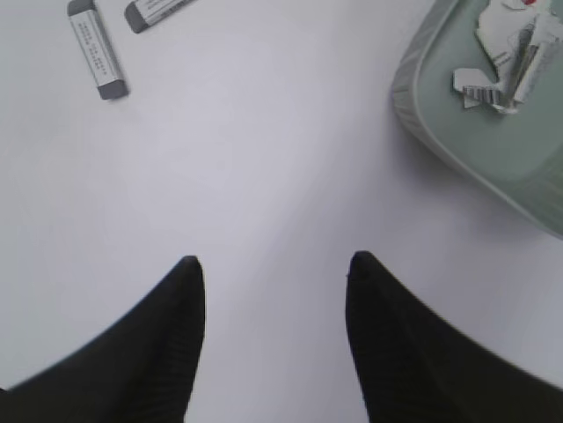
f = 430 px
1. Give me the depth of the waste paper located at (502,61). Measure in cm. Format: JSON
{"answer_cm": 27.4}
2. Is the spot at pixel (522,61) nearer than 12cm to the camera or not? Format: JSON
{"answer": false}
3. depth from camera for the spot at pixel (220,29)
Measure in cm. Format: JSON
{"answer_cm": 27.3}
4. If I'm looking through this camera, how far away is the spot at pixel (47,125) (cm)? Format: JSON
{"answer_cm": 28.5}
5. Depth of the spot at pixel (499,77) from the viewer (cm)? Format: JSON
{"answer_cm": 27.9}
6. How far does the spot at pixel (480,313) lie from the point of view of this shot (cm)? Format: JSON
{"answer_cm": 31.1}
